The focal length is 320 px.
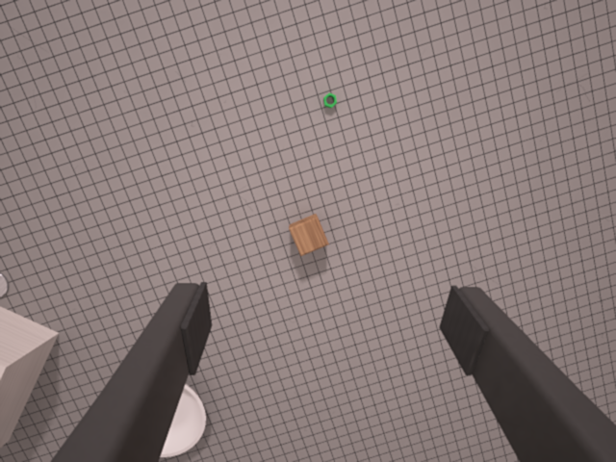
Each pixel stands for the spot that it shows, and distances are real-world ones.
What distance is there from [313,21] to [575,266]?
30.8 cm

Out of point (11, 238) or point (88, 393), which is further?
point (88, 393)

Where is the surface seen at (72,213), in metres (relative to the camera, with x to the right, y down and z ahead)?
(-0.195, -0.015, 0.261)

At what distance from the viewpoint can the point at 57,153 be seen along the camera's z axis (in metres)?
0.253

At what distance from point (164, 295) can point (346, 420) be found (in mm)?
206

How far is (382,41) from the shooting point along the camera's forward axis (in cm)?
24.8

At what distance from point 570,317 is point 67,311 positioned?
45.2 cm

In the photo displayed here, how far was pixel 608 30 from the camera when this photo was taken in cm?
25.2

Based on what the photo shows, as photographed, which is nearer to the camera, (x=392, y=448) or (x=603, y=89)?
(x=603, y=89)

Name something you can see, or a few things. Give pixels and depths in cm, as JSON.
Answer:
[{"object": "cube", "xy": [308, 235], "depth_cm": 24.6}, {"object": "nut", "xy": [329, 95], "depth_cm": 24.9}]

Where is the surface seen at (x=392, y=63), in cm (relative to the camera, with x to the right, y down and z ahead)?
(6.7, -13.3, 25.0)

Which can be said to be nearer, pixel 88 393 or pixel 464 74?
pixel 464 74

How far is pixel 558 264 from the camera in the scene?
0.283 m

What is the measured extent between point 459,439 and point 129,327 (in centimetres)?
33.0

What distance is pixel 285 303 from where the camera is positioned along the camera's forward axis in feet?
0.919

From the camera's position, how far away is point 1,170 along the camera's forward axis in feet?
0.831

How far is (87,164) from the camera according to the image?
255 mm

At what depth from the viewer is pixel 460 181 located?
26.8 centimetres
